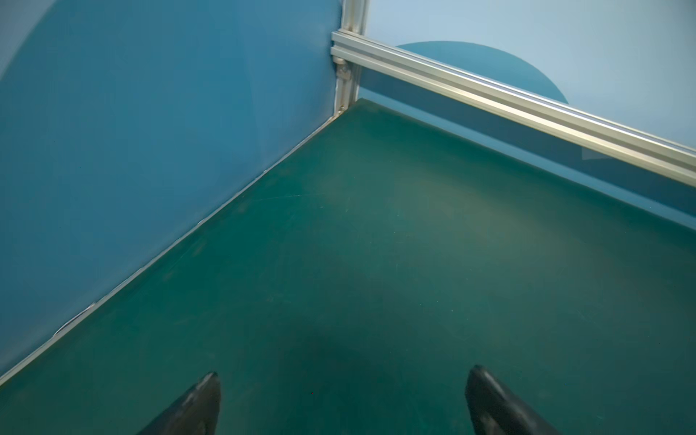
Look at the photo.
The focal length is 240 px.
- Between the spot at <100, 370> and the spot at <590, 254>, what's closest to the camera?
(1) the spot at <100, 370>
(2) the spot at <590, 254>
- (1) the spot at <100, 370>
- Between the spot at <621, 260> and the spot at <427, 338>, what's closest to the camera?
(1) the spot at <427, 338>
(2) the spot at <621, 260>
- (1) the spot at <427, 338>
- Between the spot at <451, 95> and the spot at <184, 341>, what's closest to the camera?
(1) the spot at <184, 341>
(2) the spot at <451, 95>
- (1) the spot at <184, 341>
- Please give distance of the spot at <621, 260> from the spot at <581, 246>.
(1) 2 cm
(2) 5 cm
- (2) 5 cm
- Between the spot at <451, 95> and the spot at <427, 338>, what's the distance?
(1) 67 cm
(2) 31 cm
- (2) 31 cm
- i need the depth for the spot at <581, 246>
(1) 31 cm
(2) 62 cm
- (1) 31 cm
